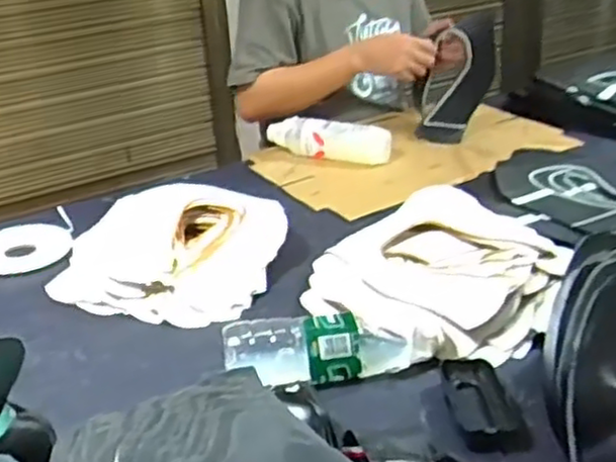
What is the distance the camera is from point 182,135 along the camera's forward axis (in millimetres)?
2302

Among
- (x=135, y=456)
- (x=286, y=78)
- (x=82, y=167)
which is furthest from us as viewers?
(x=82, y=167)

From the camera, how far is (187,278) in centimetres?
87.9

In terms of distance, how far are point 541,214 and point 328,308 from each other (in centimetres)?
37.5

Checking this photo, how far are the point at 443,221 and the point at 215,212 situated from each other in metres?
0.30

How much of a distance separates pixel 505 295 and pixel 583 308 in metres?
0.15

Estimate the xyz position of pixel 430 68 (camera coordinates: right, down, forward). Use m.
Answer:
(0.226, -0.301, 1.352)

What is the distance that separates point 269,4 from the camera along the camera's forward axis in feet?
4.49

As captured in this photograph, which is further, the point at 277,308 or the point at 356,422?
the point at 277,308

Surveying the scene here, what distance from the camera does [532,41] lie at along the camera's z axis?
2455mm

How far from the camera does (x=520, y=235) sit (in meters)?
0.89

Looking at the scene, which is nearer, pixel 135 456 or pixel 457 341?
pixel 135 456

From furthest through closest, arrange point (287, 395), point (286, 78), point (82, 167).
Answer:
point (82, 167) → point (286, 78) → point (287, 395)

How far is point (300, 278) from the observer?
36.34 inches

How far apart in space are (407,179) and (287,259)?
321 mm

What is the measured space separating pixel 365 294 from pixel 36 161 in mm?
1622

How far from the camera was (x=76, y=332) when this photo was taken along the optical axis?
2.735 ft

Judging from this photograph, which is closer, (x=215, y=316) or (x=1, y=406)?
(x=1, y=406)

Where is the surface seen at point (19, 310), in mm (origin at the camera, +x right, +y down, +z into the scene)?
(-353, 98, 881)

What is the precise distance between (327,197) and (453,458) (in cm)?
58.7

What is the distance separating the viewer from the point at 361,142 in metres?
1.24

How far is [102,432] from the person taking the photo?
1.955ft

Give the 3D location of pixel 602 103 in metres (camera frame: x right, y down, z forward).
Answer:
(0.522, -0.227, 1.317)
